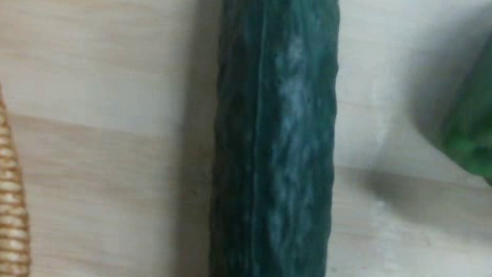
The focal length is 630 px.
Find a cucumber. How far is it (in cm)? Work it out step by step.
Location: (280, 16)
Edge pixels: (214, 173), (332, 179)
Size in pixels = sqrt((332 - 214)^2 + (179 - 173)^2) = 118 px
True size ≈ 3.7 cm
Distance = focal length * true size / size in pixels = 630 * 3.7 / 118 = 19.8 cm
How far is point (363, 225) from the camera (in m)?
0.227
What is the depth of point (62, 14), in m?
0.230
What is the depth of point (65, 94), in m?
0.227
